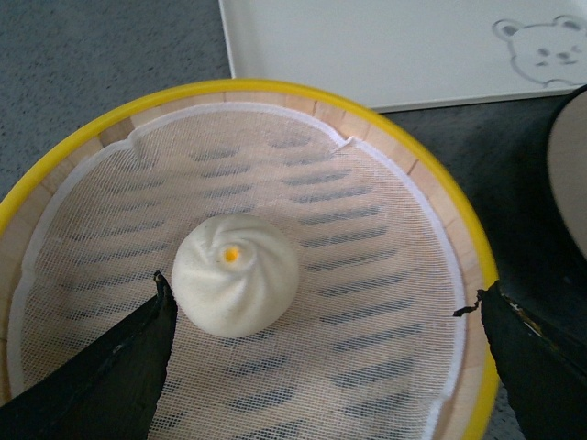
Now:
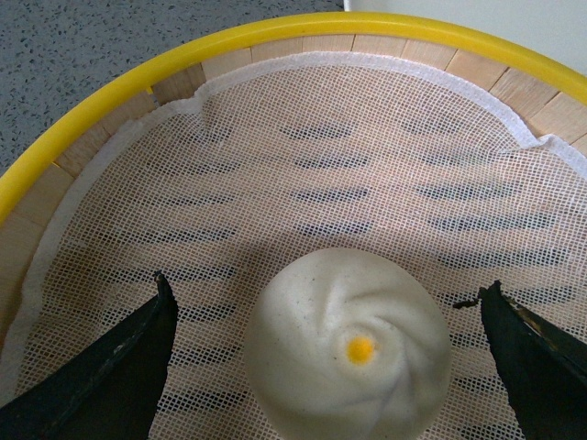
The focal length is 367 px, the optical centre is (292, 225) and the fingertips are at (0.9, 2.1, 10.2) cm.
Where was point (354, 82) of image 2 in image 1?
[232, 120]
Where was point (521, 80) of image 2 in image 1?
[325, 107]
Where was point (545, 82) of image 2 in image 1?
[336, 106]
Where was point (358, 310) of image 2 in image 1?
[229, 235]
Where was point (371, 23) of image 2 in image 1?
[231, 85]
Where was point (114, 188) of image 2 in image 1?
[78, 201]
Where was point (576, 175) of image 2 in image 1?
[373, 158]
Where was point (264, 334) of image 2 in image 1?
[180, 263]
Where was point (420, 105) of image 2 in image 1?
[277, 130]
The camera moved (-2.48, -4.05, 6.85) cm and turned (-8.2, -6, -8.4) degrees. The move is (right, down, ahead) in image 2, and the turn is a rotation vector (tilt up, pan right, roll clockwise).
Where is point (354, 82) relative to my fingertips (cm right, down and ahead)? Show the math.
Same point in image 1: (232, 120)
Lens distortion: small
With the camera's turn undone = (232, 120) rotated by (8.2, 6, 8.4) degrees = (289, 56)
Disparity in x = 289 - 354 = -65 px
Pixels from centre = 289 - 292 = -3 px
Depth = (focal length * move right - pixels from centre * move ahead) / disparity = (367 * (-2.48) - (-3) * 6.85) / (-65) = (-910.16 - (-20.55)) / (-65) = -889.61 / (-65) = 13.7 cm
Right of the camera = (x - centre x) * depth / focal length = (354 - 292) * 13.7 / 367 = 2.3 cm
Down from the camera = (y - centre y) * depth / focal length = (82 - 225) * 13.7 / 367 = -5.3 cm
Offset = (right, down, depth) - fingertips = (2.3, -5.3, 13.7) - (0.9, 2.1, 10.2) = (1.4, -7.4, 3.5) cm
Between the fingers? no
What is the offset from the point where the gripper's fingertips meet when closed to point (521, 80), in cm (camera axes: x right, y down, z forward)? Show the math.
Same point in image 1: (325, 107)
Lens distortion: small
With the camera's turn undone = (325, 107) rotated by (8.2, 6, 8.4) degrees = (390, 53)
Disparity in x = 390 - 521 = -131 px
Pixels from centre = 390 - 292 = 98 px
Depth = (focal length * move right - pixels from centre * move ahead) / disparity = (367 * (-2.48) - 98 * 6.85) / (-131) = (-910.16 - 671.3) / (-131) = -1581.46 / (-131) = 12.1 cm
Right of the camera = (x - centre x) * depth / focal length = (521 - 292) * 12.1 / 367 = 7.6 cm
Down from the camera = (y - centre y) * depth / focal length = (80 - 225) * 12.1 / 367 = -4.8 cm
Offset = (right, down, depth) - fingertips = (7.6, -4.8, 12.1) - (0.9, 2.1, 10.2) = (6.7, -6.9, 1.9) cm
Between the fingers? no
